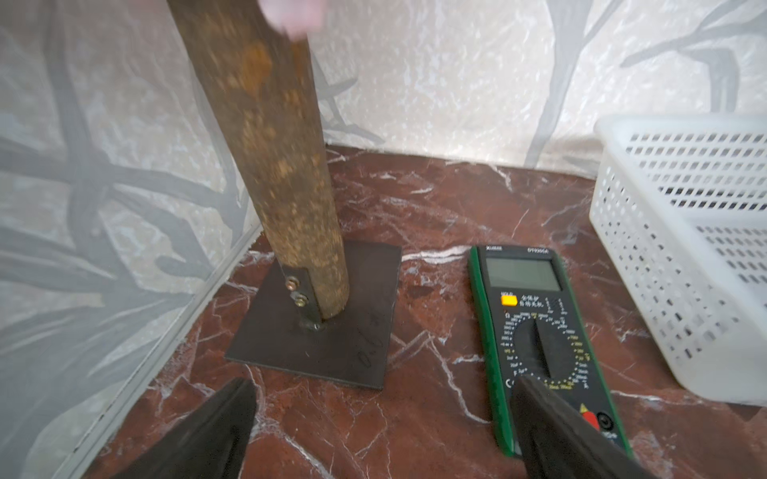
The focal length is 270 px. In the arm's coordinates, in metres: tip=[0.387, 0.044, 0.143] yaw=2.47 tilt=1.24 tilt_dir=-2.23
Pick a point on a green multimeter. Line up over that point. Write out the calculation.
Green multimeter: at (535, 332)
Going straight down, the gripper lands at: (387, 454)
Error right in the image ≈ 0.121 m
Error up in the image ≈ 0.071 m
Image right, in the arm's axes = (cos(yaw), sin(yaw)) = (cos(2.47), sin(2.47)) = (-0.783, 0.622)
Image up, in the arm's axes = (-sin(yaw), cos(yaw)) = (-0.622, -0.783)
Move = error right * image right + error up * image up = 0.121 * (-0.783, 0.622) + 0.071 * (-0.622, -0.783) = (-0.139, 0.020) m
Target = tip + move = (0.387, 0.044) + (-0.139, 0.020) = (0.248, 0.064) m
Length of the move = sqrt((-0.139)^2 + 0.020^2) = 0.140 m
Lined up before moving (within 0.02 m)? 0.140 >= 0.02, so no
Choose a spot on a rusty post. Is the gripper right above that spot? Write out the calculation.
Rusty post: at (273, 165)
Going straight down, the gripper lands at: (387, 454)
Error right in the image ≈ -0.055 m
Error up in the image ≈ 0.090 m
Image right, in the arm's axes = (cos(yaw), sin(yaw)) = (cos(2.47), sin(2.47)) = (-0.783, 0.622)
Image up, in the arm's axes = (-sin(yaw), cos(yaw)) = (-0.622, -0.783)
Move = error right * image right + error up * image up = -0.055 * (-0.783, 0.622) + 0.090 * (-0.622, -0.783) = (-0.013, -0.105) m
Target = tip + move = (0.387, 0.044) + (-0.013, -0.105) = (0.374, -0.061) m
Length of the move = sqrt((-0.013)^2 + (-0.105)^2) = 0.106 m
Lined up (within 0.02 m)? 0.106 >= 0.02, so no
